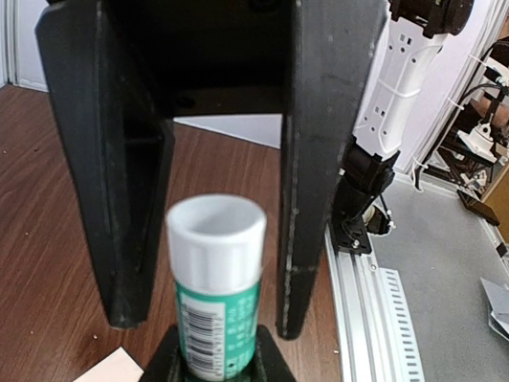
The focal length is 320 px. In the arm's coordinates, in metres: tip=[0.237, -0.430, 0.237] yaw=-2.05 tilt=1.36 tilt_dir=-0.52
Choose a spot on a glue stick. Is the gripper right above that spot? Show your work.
Glue stick: pixel (215, 230)
Going straight down, the gripper lands at: (217, 339)
Error right in the picture ≈ -0.012 m
Error up in the picture ≈ -0.005 m, ignoring height (the point only appears above the landing spot because of the viewpoint)
Picture right, in the arm's axes = (cos(yaw), sin(yaw)) = (cos(-2.05), sin(-2.05)) = (-0.461, -0.887)
Picture up, in the arm's axes = (-sin(yaw), cos(yaw)) = (0.887, -0.461)
Move = error right × picture right + error up × picture up = -0.012 × (-0.461, -0.887) + (-0.005) × (0.887, -0.461) = (0.001, 0.013) m
Goal = tip + move = (0.237, -0.430) + (0.001, 0.013) = (0.238, -0.417) m
Length of the move = √(0.001² + 0.013²) = 0.013 m
Lined up (within 0.02 m)? 0.013 < 0.02, so yes
